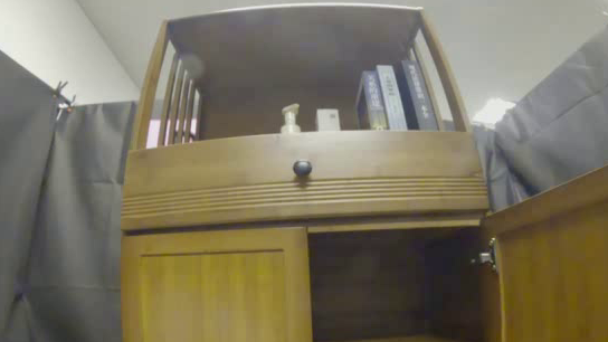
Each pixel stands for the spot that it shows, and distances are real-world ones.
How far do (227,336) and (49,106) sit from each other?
4.946 ft

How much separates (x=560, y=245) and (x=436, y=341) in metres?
0.376

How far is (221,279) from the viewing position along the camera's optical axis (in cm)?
48.7

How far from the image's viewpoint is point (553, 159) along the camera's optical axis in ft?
3.468

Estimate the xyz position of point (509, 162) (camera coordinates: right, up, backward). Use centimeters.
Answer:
(84.5, 8.7, -132.8)

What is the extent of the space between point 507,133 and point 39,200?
1.889 m

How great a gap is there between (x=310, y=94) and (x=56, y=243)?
1.043 m

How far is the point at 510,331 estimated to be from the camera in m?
0.396

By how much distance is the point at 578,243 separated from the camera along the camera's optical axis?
31.5 centimetres

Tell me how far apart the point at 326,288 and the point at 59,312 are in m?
0.902

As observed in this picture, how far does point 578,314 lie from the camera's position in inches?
11.32

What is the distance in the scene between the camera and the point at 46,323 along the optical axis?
862 millimetres

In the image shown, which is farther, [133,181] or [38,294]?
[38,294]

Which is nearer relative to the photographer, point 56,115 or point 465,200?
point 465,200

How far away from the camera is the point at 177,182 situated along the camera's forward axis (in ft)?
1.849

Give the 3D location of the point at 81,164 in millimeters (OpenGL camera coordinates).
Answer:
(-890, 81, -1256)

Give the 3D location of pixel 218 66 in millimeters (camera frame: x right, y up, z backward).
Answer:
(-249, 369, -1026)

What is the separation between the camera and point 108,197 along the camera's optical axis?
1215mm

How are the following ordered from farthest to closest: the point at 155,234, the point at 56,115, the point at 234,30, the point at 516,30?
the point at 516,30 → the point at 56,115 → the point at 234,30 → the point at 155,234

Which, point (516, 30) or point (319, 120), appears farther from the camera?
point (516, 30)

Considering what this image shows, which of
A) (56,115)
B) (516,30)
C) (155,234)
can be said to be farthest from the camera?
(516,30)

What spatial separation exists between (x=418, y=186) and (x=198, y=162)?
0.358 m

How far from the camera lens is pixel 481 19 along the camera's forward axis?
6.784ft
